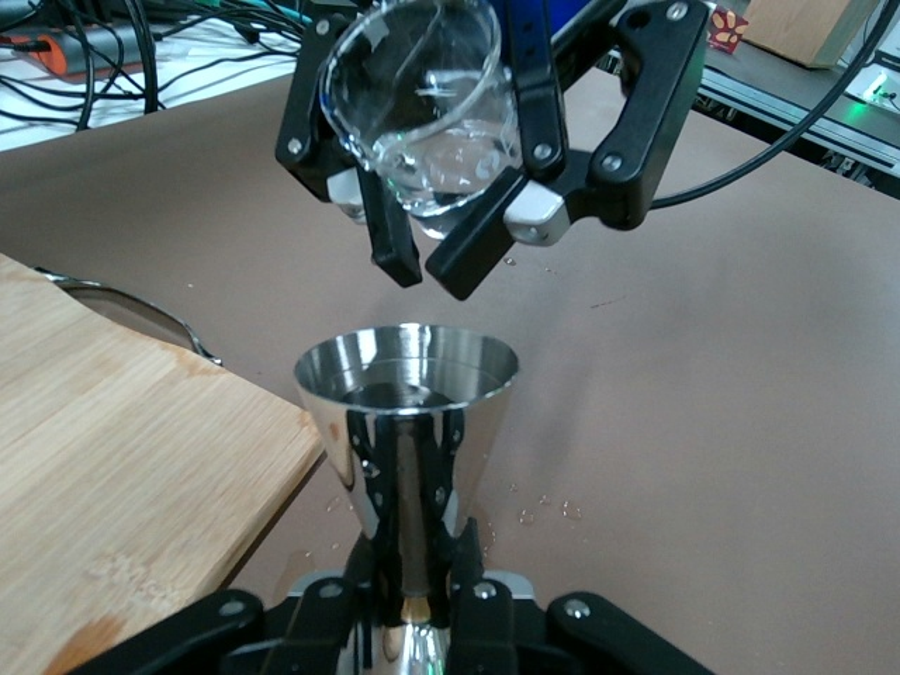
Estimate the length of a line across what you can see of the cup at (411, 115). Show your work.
Physical size: about 5.6 cm
Edges: (361, 164), (500, 33)
Size in the image = sqrt((500 - 361)^2 + (164 - 33)^2) = 191 px
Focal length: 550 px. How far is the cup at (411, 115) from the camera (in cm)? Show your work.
Depth = focal length * physical size / size in the image = 550 * 5.6 / 191 = 16.1 cm
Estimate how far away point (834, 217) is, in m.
0.768
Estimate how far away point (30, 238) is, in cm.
30.1
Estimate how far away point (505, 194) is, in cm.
17.2
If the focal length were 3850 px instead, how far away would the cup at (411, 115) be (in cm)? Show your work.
Depth = focal length * physical size / size in the image = 3850 * 5.6 / 191 = 112.9 cm
